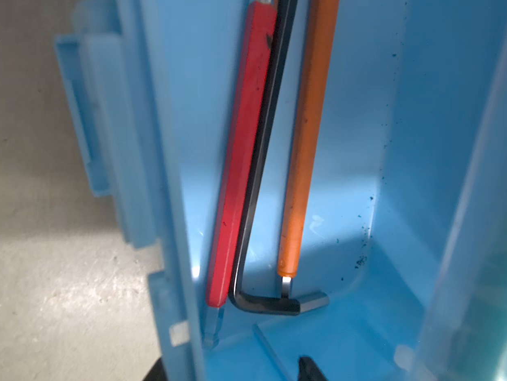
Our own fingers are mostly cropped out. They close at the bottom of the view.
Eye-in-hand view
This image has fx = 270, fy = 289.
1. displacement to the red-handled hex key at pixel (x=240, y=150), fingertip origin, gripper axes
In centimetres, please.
Should be 0.4cm to the right, 5.8cm up and 5.7cm forward.
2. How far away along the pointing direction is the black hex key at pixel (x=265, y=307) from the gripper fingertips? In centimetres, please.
About 5.4cm along the axis.
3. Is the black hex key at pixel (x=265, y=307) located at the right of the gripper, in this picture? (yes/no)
Yes
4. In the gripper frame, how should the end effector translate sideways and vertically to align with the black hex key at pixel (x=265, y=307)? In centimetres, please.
The sideways and vertical offset from the gripper's axis to the black hex key at pixel (x=265, y=307) is 1.8cm to the right and 2.3cm down.
